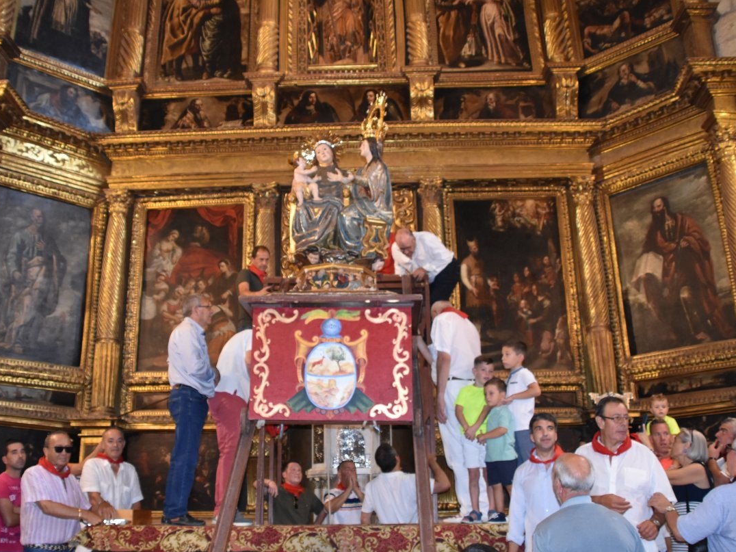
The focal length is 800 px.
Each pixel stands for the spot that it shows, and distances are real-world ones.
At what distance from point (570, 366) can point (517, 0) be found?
252 inches

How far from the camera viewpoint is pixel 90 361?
1167 centimetres

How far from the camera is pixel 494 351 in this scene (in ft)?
37.9

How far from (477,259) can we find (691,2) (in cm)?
491

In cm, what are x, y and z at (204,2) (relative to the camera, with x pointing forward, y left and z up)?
(1385, 288, 480)

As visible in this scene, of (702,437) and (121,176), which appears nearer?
(702,437)

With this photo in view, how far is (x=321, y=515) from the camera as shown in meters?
6.60

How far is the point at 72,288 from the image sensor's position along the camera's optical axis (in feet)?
39.1

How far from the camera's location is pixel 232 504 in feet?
16.0

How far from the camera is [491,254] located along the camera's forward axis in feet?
39.7

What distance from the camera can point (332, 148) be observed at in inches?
259

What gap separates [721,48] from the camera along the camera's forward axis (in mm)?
11882

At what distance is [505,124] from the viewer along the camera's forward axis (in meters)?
12.3

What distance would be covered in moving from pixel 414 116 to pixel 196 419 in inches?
306

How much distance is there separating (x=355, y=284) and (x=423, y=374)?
1464 millimetres

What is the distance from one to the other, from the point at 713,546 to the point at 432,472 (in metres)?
3.48

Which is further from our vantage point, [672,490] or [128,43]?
[128,43]

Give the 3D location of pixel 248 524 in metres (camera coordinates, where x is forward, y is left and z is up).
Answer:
(5.44, 0.82, -1.70)

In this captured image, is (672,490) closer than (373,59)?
Yes

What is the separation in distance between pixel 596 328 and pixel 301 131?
209 inches

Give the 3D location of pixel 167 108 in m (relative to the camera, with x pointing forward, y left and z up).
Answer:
(13.05, 3.32, 2.77)
